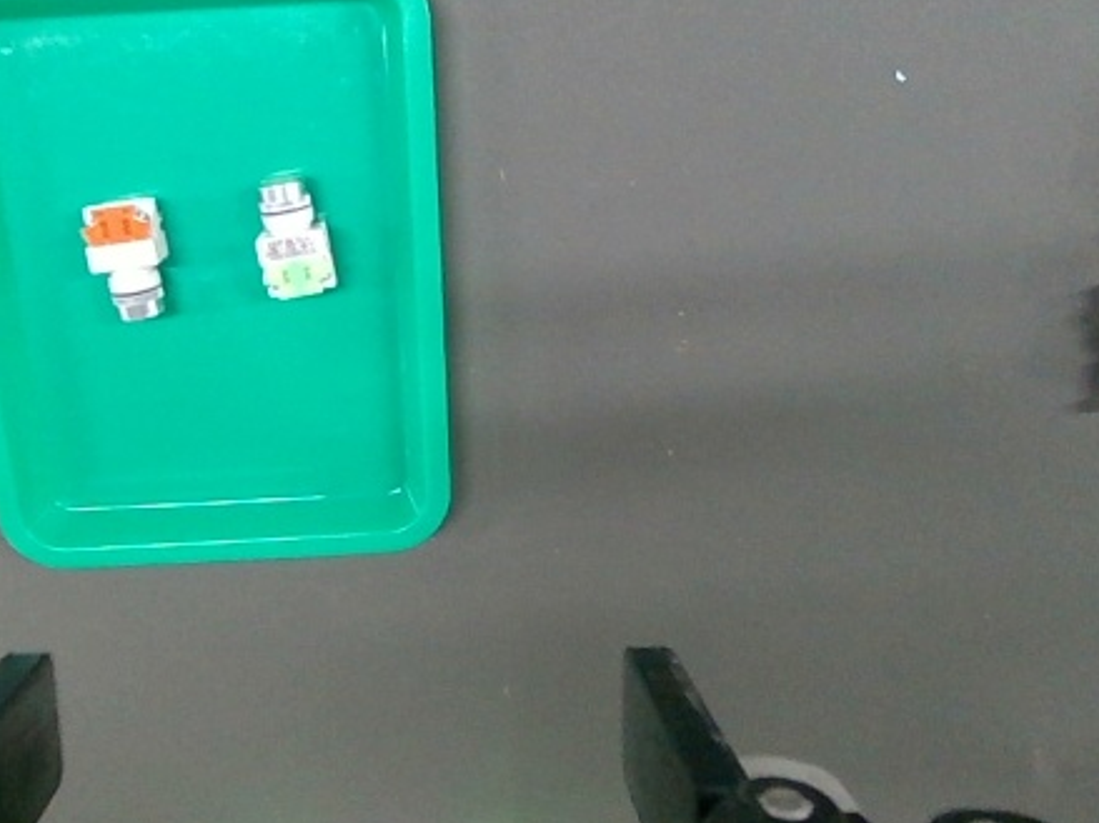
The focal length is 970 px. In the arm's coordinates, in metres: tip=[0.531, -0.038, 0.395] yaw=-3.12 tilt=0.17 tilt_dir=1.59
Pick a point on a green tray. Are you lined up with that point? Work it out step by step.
Green tray: at (244, 424)
Spot straight below the gripper: (386, 278)
Gap right in the picture ≈ -0.087 m
Gap up in the picture ≈ -0.086 m
Picture right, in the arm's axes = (cos(yaw), sin(yaw)) = (cos(-3.12), sin(-3.12)) = (-1.000, -0.022)
Picture up, in the arm's axes = (-sin(yaw), cos(yaw)) = (0.022, -1.000)
Move = gap right * picture right + gap up * picture up = -0.087 * (-1.000, -0.022) + (-0.086) * (0.022, -1.000) = (0.085, 0.088) m
Goal = tip + move = (0.531, -0.038) + (0.085, 0.088) = (0.616, 0.050) m
Distance to move = sqrt(0.085^2 + 0.088^2) = 0.122 m
Lined up (within 0.02 m)? 0.122 >= 0.02, so no
